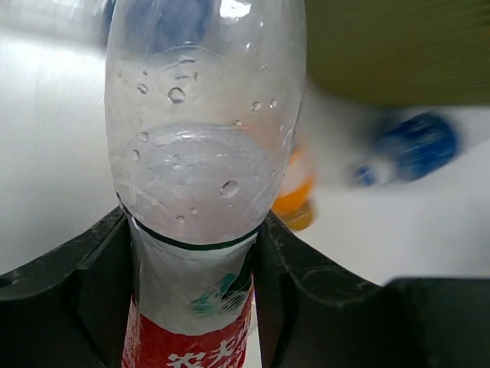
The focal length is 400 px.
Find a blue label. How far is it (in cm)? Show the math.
Pixel: (421, 144)
Edges: (396, 162), (451, 125)
Apparent size = sqrt((451 - 396)^2 + (162 - 125)^2) = 66 px
True size: about 7.2 cm
Distance from the camera = focal length * true size / apparent size = 400 * 7.2 / 66 = 43.6 cm
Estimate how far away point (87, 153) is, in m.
0.330
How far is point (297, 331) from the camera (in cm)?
6.7
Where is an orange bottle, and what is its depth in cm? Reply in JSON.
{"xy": [293, 207], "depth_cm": 35.4}
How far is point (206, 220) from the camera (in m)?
0.107
